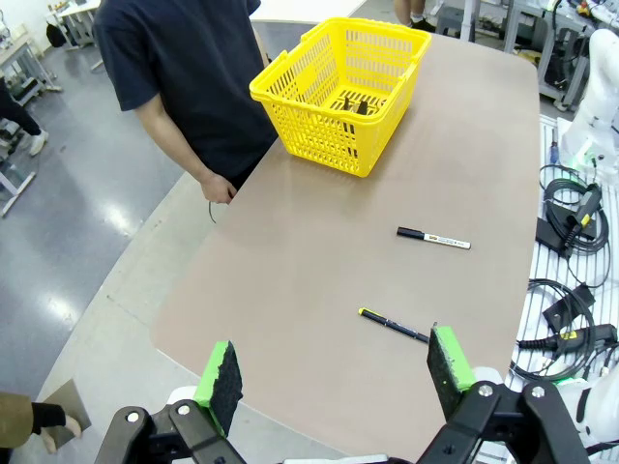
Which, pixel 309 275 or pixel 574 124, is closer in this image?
pixel 309 275

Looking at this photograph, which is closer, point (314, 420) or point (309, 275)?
point (314, 420)

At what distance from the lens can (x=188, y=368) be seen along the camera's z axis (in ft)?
1.760

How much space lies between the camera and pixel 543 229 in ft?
2.378

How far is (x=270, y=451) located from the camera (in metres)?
1.143

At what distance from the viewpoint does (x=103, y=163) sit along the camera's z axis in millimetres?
2247

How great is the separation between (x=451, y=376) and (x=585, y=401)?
1.669ft

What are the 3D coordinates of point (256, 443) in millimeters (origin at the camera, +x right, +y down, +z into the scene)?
(-197, 794, 1165)

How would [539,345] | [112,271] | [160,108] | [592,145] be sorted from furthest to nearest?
[112,271]
[592,145]
[160,108]
[539,345]

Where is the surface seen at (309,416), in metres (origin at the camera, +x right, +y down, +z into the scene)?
(0.002, 0.271, 0.478)

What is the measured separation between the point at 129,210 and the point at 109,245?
254mm

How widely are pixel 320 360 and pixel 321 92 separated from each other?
60.6cm

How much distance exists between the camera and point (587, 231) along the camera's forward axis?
0.700 metres

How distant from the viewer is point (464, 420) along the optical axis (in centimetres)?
7.7

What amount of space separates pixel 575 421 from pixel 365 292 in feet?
1.406

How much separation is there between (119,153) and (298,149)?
7.019 feet

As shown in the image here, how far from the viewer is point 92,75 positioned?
10.220 ft

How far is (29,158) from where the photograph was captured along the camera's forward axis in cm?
251.6

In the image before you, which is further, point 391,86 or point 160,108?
point 391,86

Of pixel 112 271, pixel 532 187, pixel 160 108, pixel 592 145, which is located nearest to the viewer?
pixel 532 187

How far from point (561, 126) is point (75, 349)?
7.697 feet

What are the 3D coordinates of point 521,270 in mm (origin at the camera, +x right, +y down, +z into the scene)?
(385, 63, 550)

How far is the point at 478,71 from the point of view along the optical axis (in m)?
0.860
